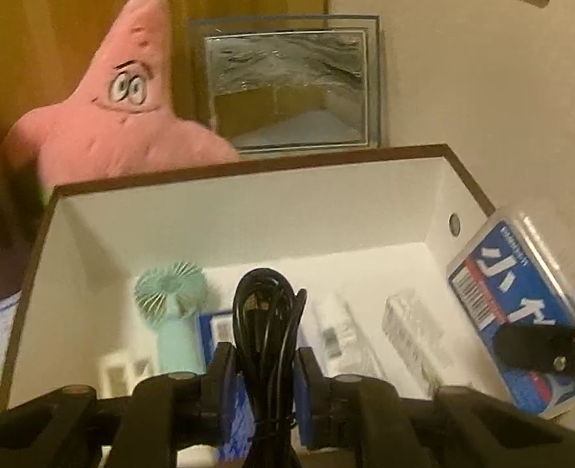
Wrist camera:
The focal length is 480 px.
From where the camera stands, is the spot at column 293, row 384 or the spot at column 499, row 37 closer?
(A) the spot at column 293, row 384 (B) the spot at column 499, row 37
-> A
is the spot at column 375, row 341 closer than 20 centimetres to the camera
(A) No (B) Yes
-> A
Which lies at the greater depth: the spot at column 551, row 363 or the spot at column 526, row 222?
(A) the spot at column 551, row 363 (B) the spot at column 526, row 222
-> B
